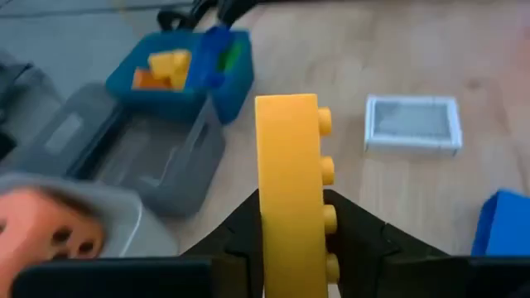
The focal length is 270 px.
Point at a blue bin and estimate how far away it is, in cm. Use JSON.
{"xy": [175, 106], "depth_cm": 33.3}
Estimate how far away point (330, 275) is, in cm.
8.2
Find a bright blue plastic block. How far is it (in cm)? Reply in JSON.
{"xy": [503, 227], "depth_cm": 19.7}
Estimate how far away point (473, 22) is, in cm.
37.7
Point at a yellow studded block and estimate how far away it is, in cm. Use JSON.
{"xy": [295, 172], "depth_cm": 8.2}
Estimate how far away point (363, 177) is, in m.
0.278
